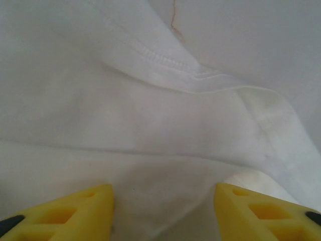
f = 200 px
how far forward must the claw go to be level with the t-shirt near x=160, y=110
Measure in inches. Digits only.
1.4
